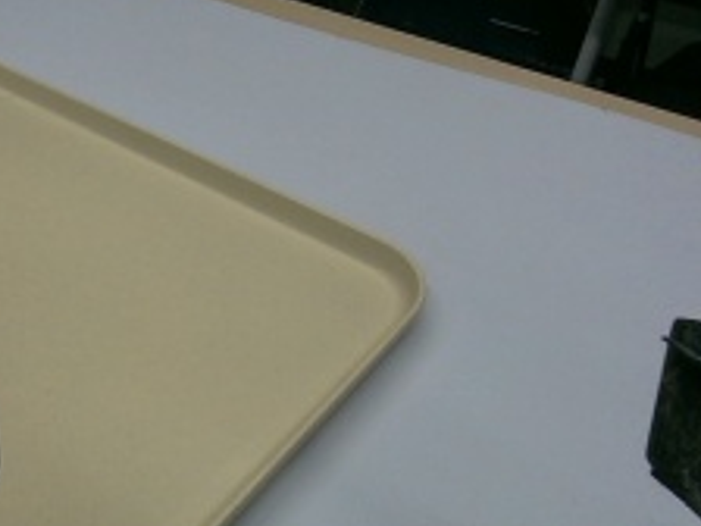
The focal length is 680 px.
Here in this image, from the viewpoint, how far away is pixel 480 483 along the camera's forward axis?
0.754 feet

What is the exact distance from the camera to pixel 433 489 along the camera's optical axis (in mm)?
225

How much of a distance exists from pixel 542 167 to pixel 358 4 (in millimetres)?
1948

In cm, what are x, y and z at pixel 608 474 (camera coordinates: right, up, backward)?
(8.7, -7.3, -24.2)

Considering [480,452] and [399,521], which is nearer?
[399,521]

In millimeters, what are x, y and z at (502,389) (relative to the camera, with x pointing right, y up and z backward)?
(56, -48, -265)

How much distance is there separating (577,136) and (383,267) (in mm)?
202

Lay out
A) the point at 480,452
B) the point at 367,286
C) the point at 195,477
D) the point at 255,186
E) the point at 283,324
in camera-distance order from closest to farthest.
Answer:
the point at 195,477
the point at 480,452
the point at 283,324
the point at 367,286
the point at 255,186

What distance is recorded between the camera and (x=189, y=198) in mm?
335

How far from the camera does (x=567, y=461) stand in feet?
0.797

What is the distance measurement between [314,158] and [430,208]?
2.88 inches

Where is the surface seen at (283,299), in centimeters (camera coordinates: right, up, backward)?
(-2.9, -1.5, -28.6)

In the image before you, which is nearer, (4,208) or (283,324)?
(283,324)

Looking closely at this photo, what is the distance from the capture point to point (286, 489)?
21.5 centimetres

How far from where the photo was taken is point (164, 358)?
25.0 cm

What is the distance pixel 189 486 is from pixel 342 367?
0.076m

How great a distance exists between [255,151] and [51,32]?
0.739 feet

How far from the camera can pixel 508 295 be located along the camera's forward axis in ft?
1.024

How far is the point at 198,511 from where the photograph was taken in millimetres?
203

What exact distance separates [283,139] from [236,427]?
21.3 cm

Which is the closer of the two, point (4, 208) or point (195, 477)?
point (195, 477)

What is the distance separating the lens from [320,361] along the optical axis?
26.0 cm

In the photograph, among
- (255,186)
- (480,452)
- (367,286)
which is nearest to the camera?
(480,452)
